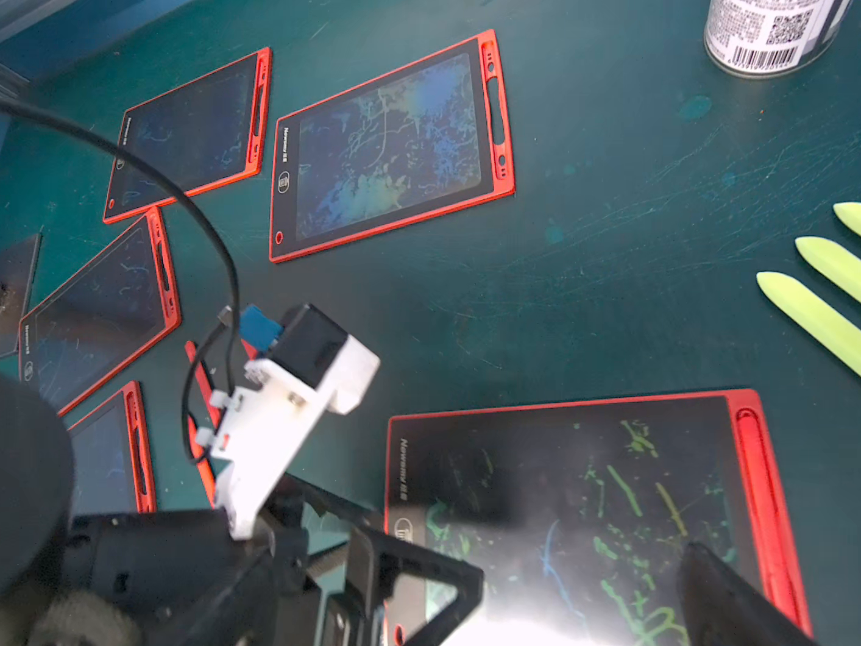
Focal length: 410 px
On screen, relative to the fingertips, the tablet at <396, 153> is higher.
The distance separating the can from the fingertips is 309 millimeters.
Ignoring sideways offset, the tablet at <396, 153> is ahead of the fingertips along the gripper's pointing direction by 312 millimeters.
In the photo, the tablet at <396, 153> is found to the left of the gripper.
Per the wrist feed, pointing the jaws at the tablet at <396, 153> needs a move up.
